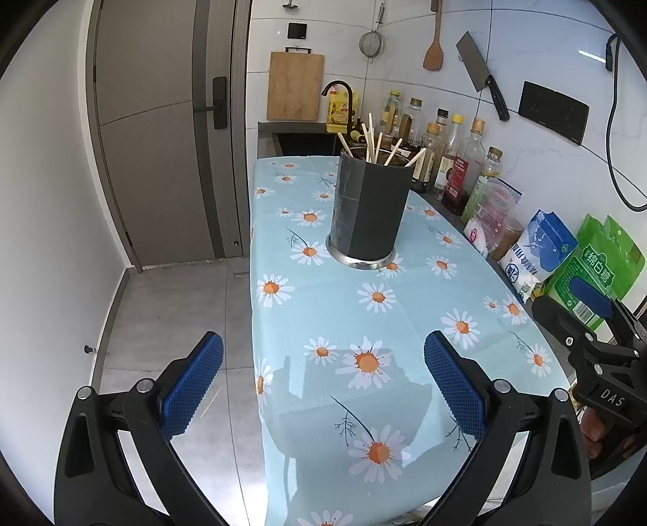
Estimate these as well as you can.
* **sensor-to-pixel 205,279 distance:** 1.491 meters
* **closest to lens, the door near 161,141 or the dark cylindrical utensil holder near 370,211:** the dark cylindrical utensil holder
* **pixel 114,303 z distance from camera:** 1.160 meters
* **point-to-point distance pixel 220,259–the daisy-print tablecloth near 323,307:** 1.484 meters
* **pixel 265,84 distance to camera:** 0.949 meters
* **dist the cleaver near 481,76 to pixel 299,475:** 0.816 meters
